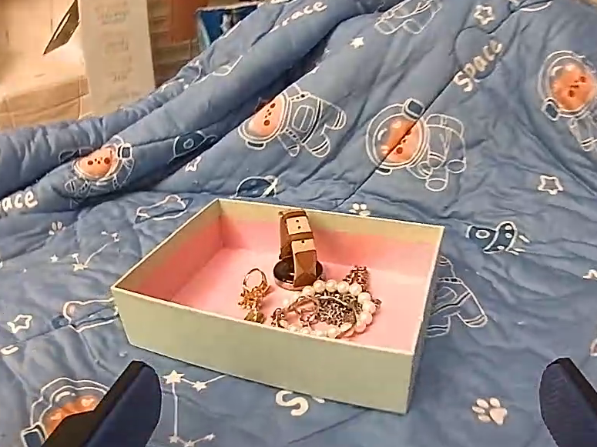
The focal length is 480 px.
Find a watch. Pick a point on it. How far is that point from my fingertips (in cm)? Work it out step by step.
Where the fingertips would meet: at (351, 357), depth ≈ 12.9 cm
Watch: at (296, 255), depth ≈ 34.1 cm
Forward = object depth - fingertip depth = 34.1 - 12.9 = 21.2 cm
Right of the fingertips ≈ -3.8 cm
Down from the fingertips ≈ -1.6 cm
Straight-line distance = √(forward² + right² + down²) = √(21.2² + (-3.8)² + (-1.6)²) = 21.6 cm
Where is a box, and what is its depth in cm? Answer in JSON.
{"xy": [273, 355], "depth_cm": 26.2}
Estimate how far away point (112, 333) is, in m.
0.310
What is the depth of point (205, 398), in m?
0.265
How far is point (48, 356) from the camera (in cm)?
27.7
